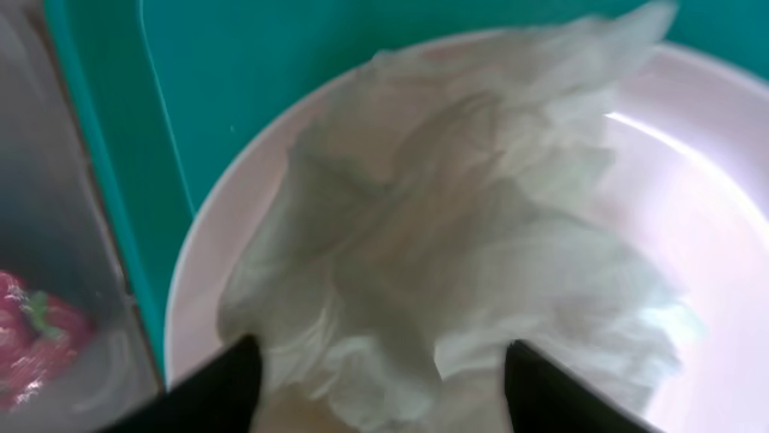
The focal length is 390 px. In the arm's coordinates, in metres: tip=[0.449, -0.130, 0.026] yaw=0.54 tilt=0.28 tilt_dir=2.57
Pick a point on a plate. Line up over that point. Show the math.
Plate: at (681, 197)
Going straight down, the gripper lands at: (392, 318)
Gap right in the picture ≈ 0.075 m
Gap up in the picture ≈ 0.038 m
Picture right, in the arm's axes = (cos(yaw), sin(yaw)) = (cos(0.54), sin(0.54)) = (0.858, 0.514)
Picture up, in the arm's axes = (-sin(yaw), cos(yaw)) = (-0.514, 0.858)
Move = gap right × picture right + gap up × picture up = 0.075 × (0.858, 0.514) + 0.038 × (-0.514, 0.858) = (0.045, 0.071) m
Target = tip + move = (0.449, -0.130) + (0.045, 0.071) = (0.494, -0.059) m
Distance to move = √(0.045² + 0.071²) = 0.084 m
Lined up before the move (within 0.02 m)? 0.084 ≥ 0.02, so no
